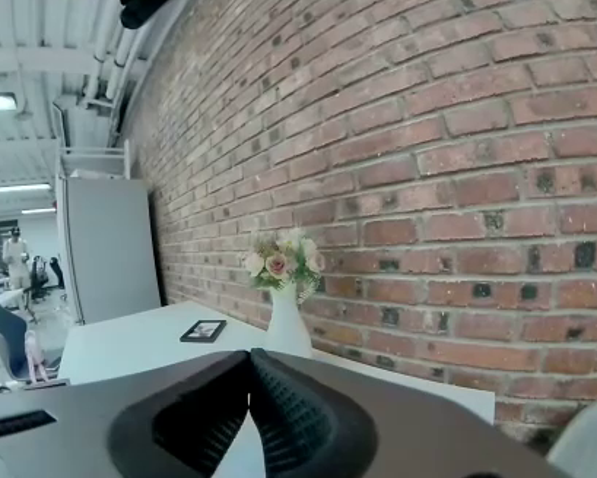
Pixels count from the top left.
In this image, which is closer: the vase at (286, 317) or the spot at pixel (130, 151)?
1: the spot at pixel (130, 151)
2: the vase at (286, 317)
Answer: 2
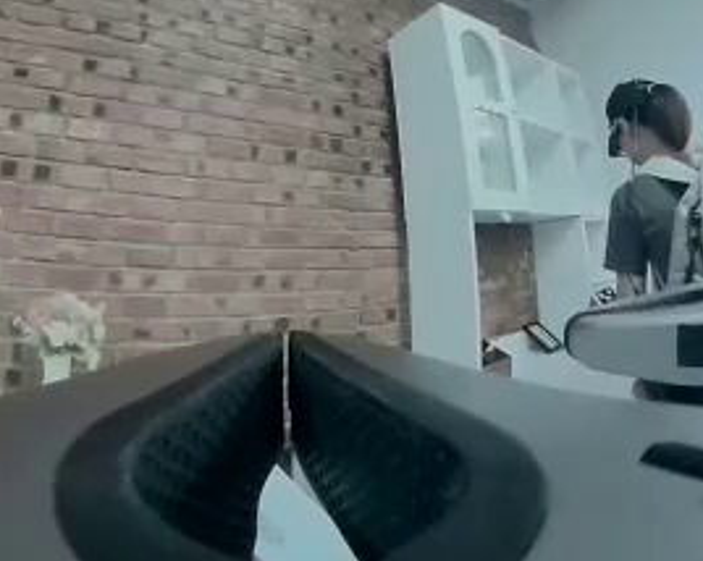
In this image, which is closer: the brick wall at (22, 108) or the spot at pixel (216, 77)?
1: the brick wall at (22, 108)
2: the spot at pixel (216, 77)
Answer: 1
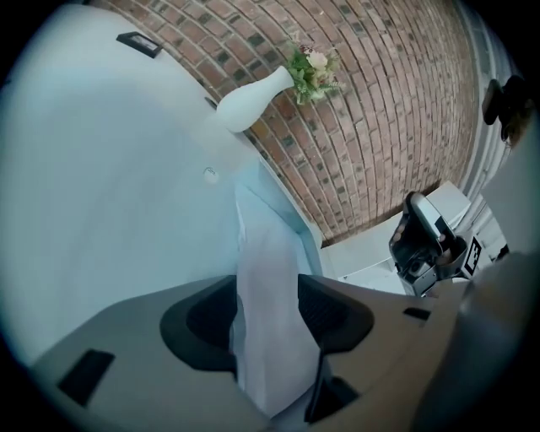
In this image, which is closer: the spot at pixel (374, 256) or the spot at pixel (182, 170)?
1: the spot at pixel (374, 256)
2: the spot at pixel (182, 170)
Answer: 2
